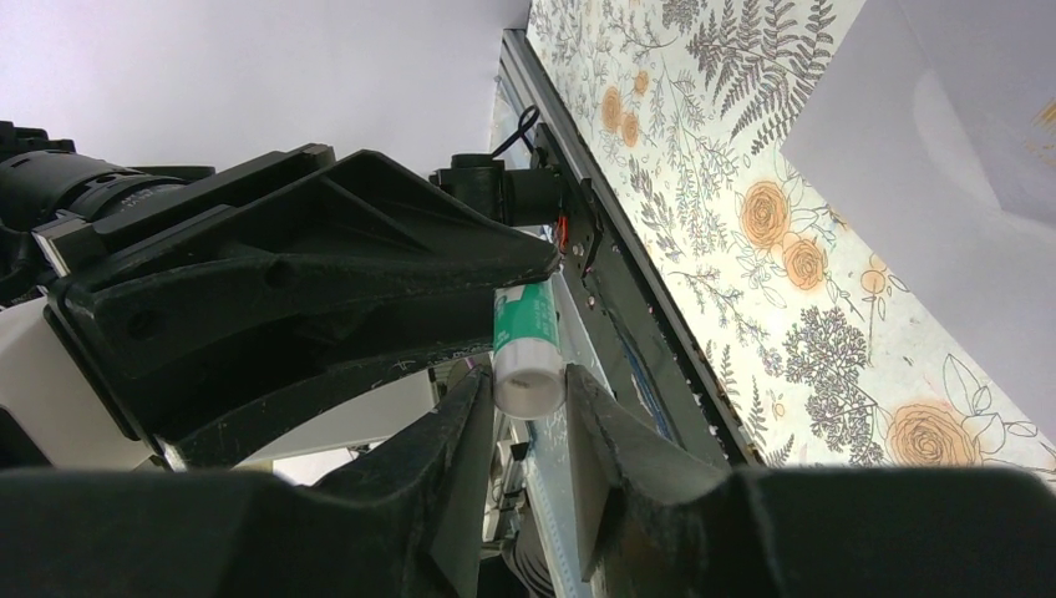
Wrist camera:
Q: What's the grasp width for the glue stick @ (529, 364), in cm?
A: 1.7 cm
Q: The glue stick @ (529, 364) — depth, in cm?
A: 13.9 cm
